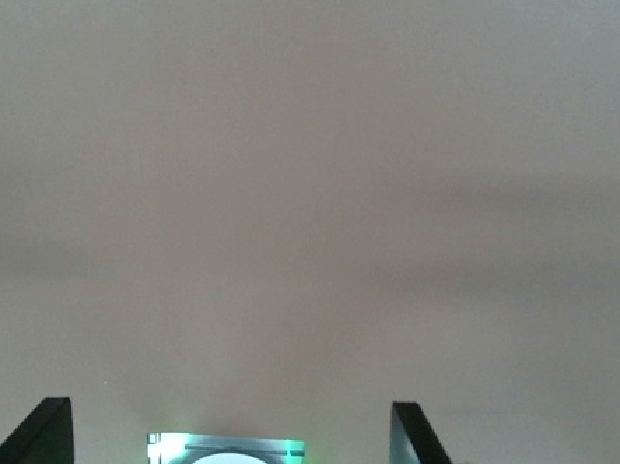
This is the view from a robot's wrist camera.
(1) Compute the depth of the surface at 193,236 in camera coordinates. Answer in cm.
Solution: 58.2 cm
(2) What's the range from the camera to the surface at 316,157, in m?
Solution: 0.558 m
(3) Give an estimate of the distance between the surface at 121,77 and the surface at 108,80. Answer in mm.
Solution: 13 mm
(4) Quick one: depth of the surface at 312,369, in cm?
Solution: 65.0 cm
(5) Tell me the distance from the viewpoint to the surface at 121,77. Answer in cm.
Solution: 51.8 cm
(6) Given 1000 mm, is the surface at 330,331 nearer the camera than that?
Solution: yes
